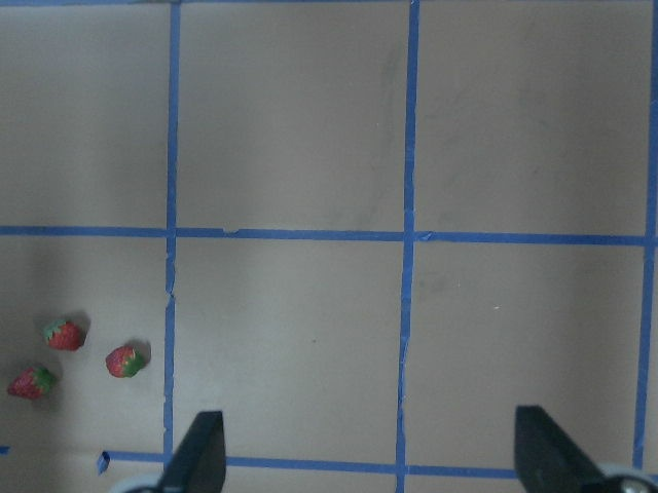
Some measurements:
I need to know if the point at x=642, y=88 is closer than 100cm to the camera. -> Yes
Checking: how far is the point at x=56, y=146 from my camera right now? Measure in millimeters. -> 495mm
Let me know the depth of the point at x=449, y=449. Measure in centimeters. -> 48.5cm
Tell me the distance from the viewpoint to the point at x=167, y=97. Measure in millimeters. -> 487mm
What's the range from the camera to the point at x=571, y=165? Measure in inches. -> 18.4in
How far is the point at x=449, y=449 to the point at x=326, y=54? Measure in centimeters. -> 41.7cm
